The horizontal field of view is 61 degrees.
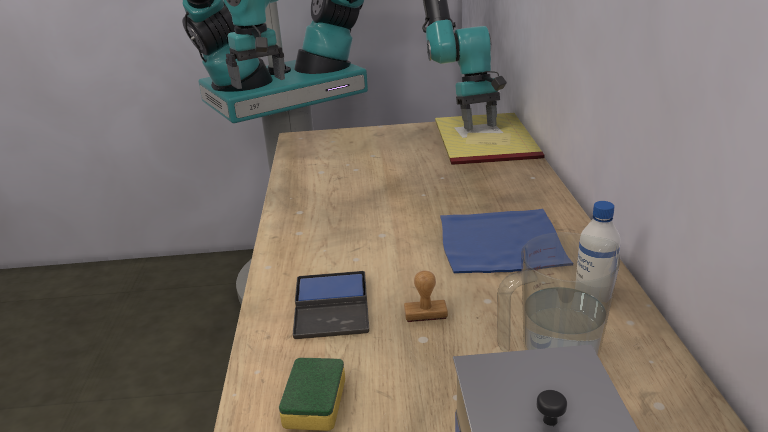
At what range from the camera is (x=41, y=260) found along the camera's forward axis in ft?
8.93

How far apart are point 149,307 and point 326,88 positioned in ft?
3.55

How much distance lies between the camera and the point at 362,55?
241.2 cm

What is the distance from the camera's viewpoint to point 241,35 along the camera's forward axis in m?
1.39

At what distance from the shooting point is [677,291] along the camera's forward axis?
0.89 m

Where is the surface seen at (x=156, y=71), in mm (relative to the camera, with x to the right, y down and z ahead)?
(-841, -534, 2389)

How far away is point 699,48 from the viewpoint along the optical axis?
0.78 meters

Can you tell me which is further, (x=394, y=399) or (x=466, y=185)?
(x=466, y=185)

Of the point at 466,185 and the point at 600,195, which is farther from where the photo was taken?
the point at 466,185

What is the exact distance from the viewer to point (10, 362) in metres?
2.17

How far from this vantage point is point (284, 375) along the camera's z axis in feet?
2.82

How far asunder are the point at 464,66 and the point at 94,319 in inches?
65.65

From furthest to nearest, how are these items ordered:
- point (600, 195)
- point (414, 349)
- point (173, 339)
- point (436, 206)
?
1. point (173, 339)
2. point (436, 206)
3. point (600, 195)
4. point (414, 349)

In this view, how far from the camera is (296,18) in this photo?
7.660 ft

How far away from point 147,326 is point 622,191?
1.82 meters

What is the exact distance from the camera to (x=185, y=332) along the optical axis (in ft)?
7.44

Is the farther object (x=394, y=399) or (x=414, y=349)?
(x=414, y=349)

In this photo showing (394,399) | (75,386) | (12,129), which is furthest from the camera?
(12,129)

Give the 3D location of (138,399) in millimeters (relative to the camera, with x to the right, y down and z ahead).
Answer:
(-753, 563, 1983)

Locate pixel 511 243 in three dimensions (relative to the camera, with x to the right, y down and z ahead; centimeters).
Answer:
(22.1, 4.8, 112.2)

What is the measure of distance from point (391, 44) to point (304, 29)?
32.4 centimetres

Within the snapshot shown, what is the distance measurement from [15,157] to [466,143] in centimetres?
189.4

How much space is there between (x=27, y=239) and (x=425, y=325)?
2315 mm
